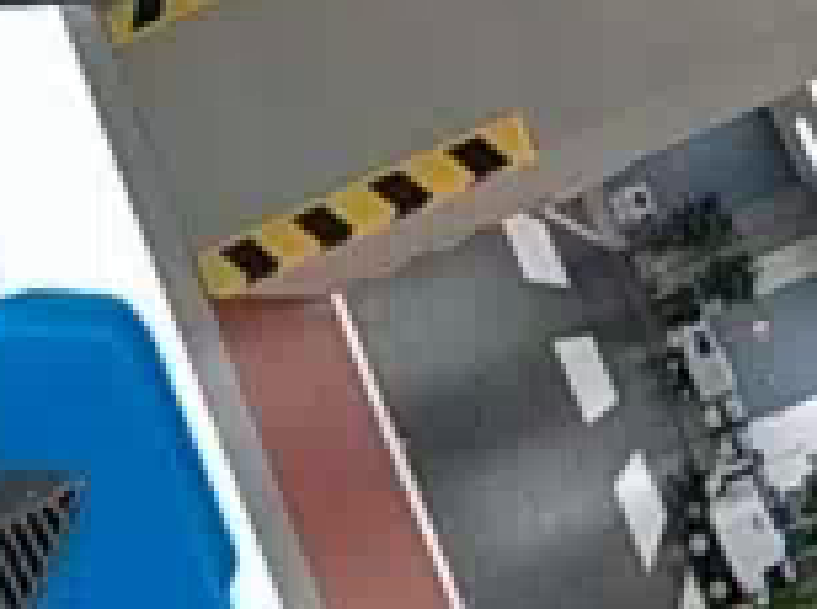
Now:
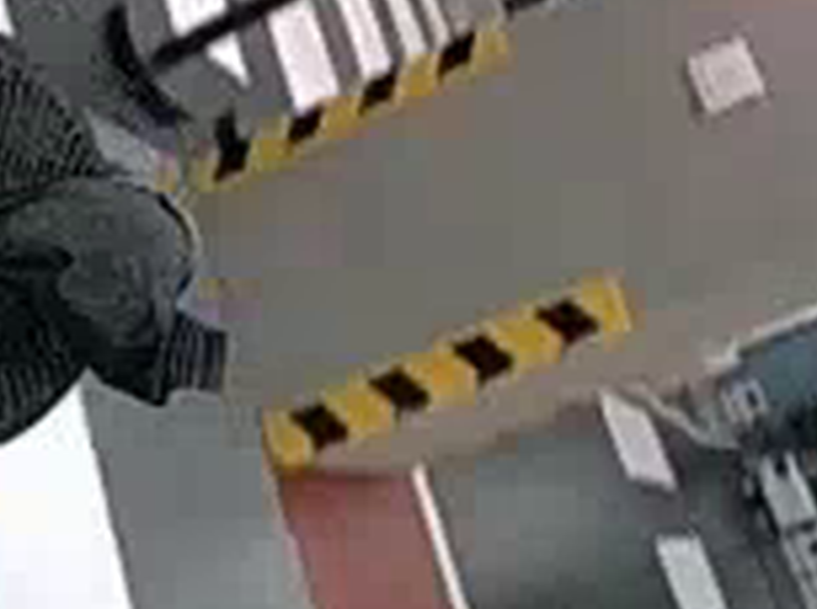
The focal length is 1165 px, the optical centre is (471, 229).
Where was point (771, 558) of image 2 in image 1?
[660, 351]
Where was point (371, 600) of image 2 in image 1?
[302, 414]
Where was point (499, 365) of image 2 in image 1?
[416, 200]
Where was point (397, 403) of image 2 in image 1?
[323, 238]
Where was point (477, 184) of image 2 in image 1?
[390, 28]
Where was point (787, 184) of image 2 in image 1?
[680, 26]
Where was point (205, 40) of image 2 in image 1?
out of view
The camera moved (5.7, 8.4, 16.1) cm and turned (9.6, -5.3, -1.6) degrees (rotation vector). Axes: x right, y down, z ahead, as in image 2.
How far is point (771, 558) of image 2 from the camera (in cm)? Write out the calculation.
Same point in image 1: (660, 351)
Lens distortion: small
Without the rotation = (660, 351) rotated by (-9.6, 5.3, 1.6) degrees = (775, 566)
Shift in y = 566 - 558 = 8 px, too small to triangulate
Depth by eye ≈ 1188.5 cm
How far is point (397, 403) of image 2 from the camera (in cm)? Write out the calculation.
Same point in image 1: (323, 238)
Lens distortion: small
Without the rotation = (323, 238) rotated by (-9.6, 5.3, 1.6) degrees = (427, 432)
Shift in x = 427 - 397 = 30 px
Pixels from centre = 427 - 471 = -44 px
Depth = (focal length * move right - pixels from centre * move ahead) / shift = (1165 * 5.7 - (-44) * 16.1) / 30 = (6640.5 - (-708.4)) / 30 = 7348.9 / 30 = 245.0 cm
